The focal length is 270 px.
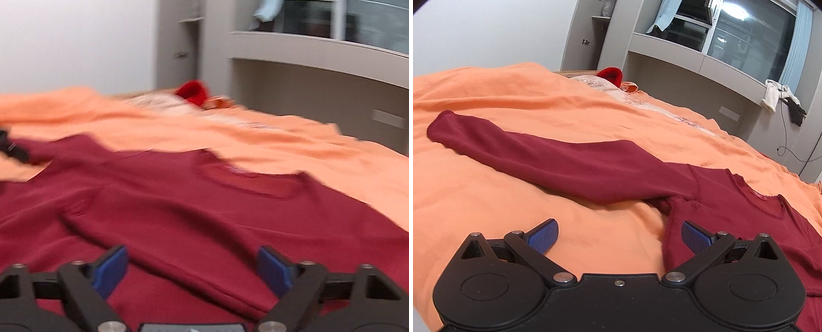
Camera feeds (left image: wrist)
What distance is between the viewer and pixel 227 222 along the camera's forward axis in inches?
10.02

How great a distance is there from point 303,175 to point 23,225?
364mm

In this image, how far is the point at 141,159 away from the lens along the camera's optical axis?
1.430 ft

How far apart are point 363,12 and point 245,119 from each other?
1831 millimetres

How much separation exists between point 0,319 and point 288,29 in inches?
106.37

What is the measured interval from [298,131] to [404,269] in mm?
900

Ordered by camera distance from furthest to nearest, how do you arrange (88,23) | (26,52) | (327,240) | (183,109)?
(88,23)
(26,52)
(183,109)
(327,240)

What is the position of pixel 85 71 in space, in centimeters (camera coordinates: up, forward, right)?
(64.8, 164.1, -79.0)

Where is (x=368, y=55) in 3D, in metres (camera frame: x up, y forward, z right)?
(0.667, 1.314, 0.972)

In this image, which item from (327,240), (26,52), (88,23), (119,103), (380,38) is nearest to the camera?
(327,240)

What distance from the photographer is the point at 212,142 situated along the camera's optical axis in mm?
556

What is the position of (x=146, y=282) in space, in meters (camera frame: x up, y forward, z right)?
(-0.088, 0.192, -0.044)

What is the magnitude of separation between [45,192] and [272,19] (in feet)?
6.716

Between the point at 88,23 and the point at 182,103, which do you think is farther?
the point at 88,23

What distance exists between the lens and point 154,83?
82.90 inches

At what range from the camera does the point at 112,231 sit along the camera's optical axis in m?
0.260

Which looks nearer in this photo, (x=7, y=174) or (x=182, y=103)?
(x=7, y=174)

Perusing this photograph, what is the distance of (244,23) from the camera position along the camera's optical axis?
6.245 ft

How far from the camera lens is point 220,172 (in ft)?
1.338

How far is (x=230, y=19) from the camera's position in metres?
1.796

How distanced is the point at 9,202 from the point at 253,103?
2.215m

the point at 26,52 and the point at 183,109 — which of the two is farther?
the point at 26,52

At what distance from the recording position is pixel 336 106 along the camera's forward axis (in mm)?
1965
